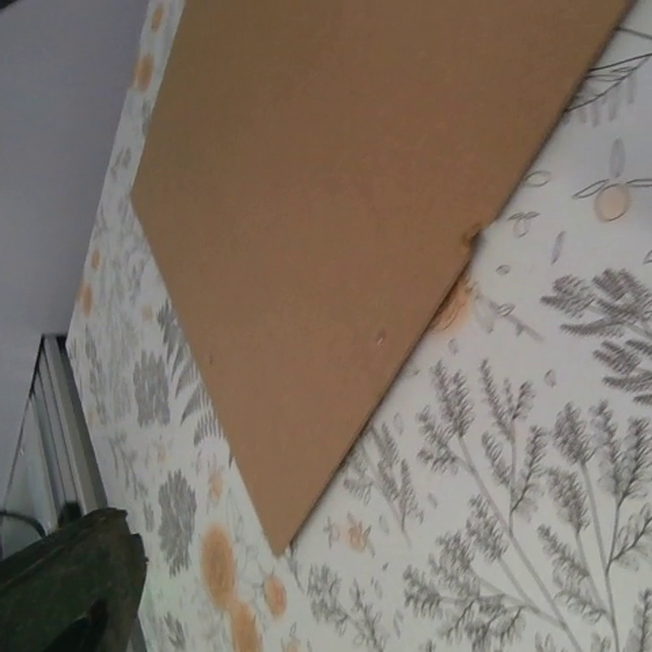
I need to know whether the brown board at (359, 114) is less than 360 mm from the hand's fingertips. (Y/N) Y
